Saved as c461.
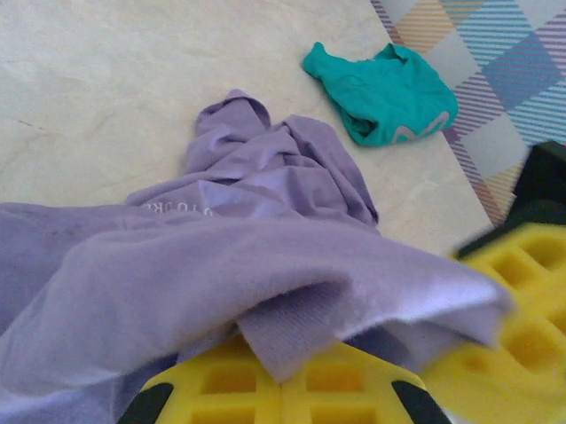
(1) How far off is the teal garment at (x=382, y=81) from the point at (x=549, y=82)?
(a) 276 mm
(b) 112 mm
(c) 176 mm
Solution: a
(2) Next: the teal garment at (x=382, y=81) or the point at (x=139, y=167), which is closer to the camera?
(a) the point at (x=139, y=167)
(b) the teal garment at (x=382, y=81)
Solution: a
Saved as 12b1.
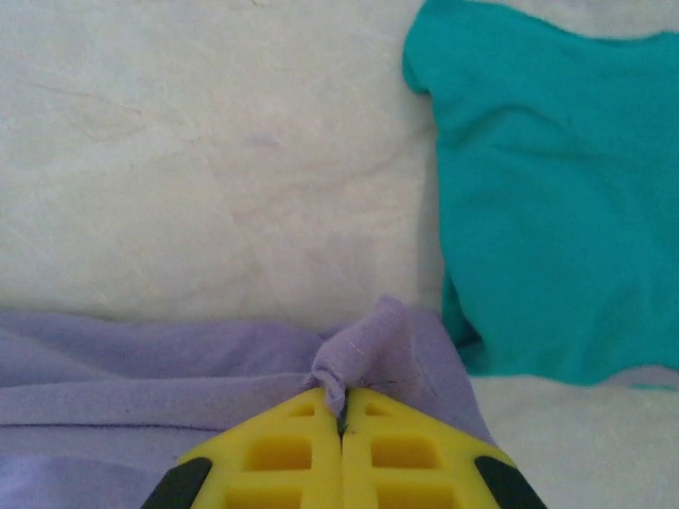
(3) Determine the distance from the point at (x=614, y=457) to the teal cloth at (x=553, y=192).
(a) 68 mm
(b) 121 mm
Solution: b
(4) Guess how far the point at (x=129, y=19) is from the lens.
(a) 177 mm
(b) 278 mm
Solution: a
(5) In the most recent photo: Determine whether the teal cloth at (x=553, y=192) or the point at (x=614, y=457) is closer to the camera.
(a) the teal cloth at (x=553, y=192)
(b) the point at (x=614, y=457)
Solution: a
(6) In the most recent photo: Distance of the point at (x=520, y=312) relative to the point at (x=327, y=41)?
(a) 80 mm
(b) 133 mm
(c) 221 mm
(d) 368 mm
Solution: b
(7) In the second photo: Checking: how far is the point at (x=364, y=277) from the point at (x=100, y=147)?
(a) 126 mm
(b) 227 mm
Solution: a
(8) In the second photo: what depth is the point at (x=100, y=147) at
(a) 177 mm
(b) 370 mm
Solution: a
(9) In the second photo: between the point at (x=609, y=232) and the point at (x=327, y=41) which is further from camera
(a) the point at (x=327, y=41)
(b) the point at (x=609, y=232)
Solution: a
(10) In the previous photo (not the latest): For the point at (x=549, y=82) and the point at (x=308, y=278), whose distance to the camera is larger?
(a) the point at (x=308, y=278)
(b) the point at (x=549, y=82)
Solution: b
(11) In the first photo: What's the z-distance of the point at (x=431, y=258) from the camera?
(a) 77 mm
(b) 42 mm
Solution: a
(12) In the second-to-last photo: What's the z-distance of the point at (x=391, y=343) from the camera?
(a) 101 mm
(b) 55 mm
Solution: a
